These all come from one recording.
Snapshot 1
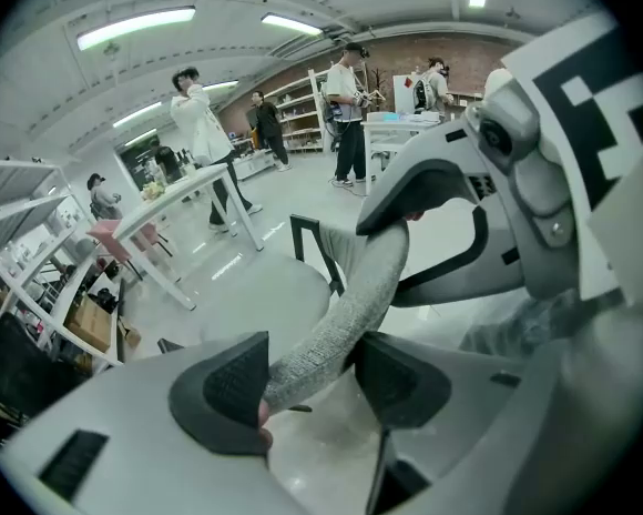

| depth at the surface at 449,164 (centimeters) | 8 |
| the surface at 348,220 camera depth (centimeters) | 156 |
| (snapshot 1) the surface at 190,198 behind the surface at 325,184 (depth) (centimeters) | 103 |
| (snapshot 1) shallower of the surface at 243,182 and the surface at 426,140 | surface at 426,140 |
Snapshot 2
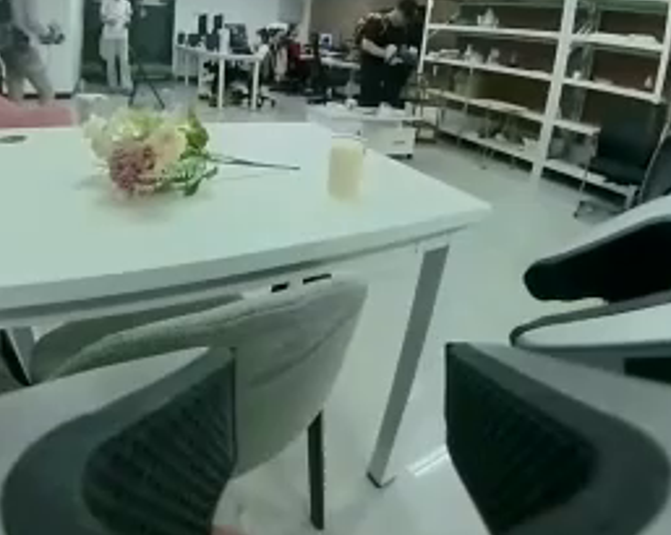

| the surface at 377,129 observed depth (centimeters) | 330 |
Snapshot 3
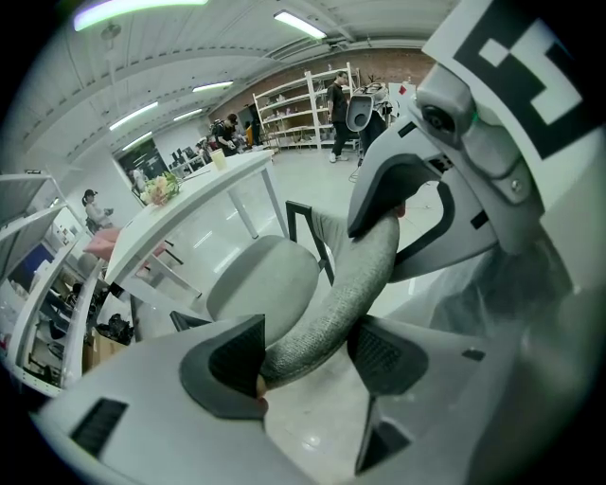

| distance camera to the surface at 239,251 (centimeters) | 130 |
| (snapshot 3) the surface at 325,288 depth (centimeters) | 94 |
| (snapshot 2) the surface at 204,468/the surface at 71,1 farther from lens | surface at 71,1 |
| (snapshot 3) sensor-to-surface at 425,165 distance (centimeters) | 7 |
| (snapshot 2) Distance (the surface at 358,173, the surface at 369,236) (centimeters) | 13 |
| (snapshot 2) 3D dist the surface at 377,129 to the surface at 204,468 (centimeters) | 348 |
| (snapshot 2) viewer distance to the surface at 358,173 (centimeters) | 57 |
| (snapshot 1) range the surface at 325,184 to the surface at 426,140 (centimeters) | 239 |
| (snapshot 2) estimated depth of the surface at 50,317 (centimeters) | 36 |
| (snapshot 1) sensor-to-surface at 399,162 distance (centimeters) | 11 |
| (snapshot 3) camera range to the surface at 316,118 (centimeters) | 293 |
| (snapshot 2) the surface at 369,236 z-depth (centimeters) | 49 |
